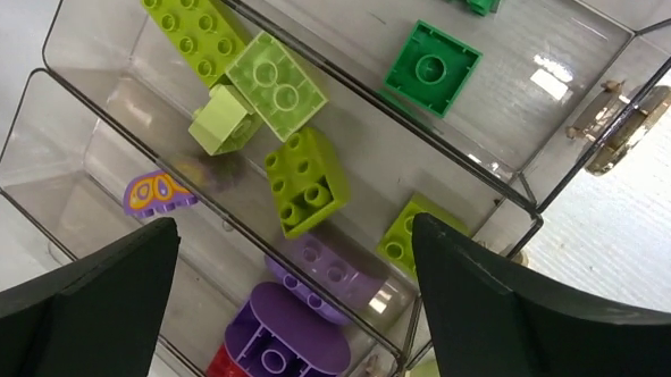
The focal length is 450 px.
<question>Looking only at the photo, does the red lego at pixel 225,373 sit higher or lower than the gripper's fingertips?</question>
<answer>lower</answer>
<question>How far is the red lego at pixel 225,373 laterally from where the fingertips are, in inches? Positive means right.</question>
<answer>-1.7</answer>
